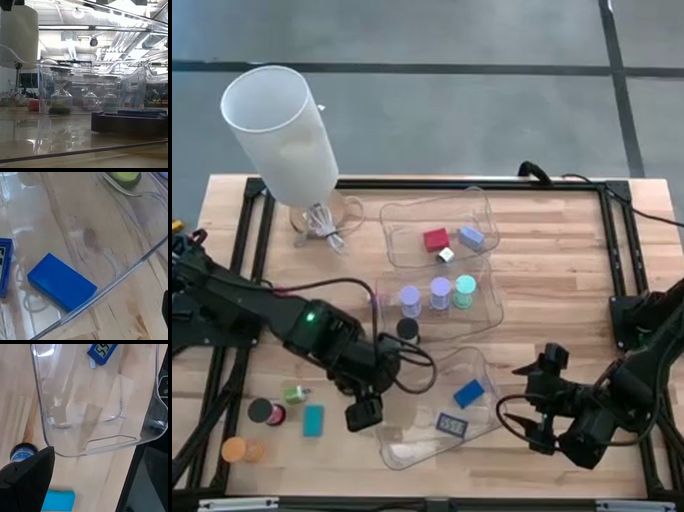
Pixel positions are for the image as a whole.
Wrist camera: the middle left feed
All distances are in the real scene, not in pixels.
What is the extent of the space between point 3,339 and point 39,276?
0.069 meters

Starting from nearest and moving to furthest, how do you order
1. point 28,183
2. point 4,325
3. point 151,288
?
point 4,325 < point 151,288 < point 28,183

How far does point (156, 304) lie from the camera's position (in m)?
0.282

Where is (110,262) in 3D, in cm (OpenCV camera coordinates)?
(2.8, 0.7, 30.0)

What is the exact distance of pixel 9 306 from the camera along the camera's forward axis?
0.261 m

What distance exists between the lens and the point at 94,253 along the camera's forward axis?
302 mm

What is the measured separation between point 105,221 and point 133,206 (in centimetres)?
4.5

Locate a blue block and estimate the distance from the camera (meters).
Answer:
(61, 282), 0.259 meters

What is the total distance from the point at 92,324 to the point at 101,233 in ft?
0.351

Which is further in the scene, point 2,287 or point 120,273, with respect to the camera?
point 120,273

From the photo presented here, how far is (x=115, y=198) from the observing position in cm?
34.4

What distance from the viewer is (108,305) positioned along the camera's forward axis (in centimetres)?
27.5

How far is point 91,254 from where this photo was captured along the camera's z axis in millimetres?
300

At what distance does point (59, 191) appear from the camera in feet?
1.112

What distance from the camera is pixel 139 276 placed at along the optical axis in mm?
295

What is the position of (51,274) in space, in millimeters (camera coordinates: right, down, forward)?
(-33, 18, 262)

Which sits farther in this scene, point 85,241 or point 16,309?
point 85,241

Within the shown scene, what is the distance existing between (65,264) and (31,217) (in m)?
0.083
